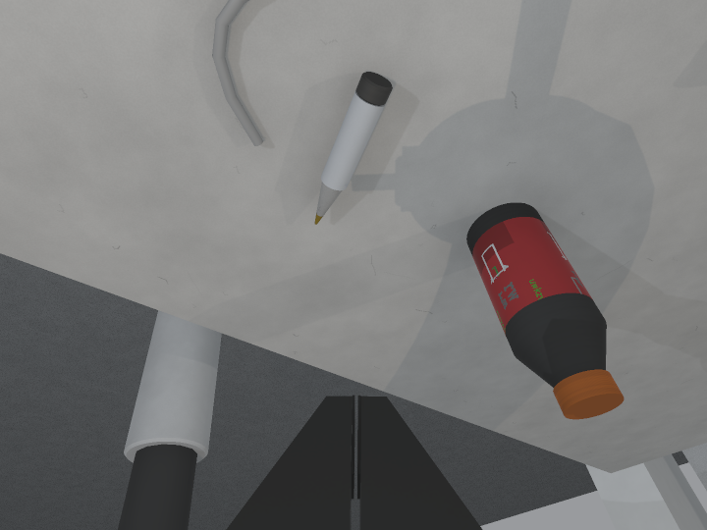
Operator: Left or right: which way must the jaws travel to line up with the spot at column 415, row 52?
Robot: right
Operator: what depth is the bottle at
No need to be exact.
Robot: 9 inches
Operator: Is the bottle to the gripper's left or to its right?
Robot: right
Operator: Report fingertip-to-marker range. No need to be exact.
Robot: 6 inches
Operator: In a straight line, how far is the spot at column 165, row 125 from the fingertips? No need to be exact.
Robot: 7 inches
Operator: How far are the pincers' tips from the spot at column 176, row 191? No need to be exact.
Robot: 8 inches
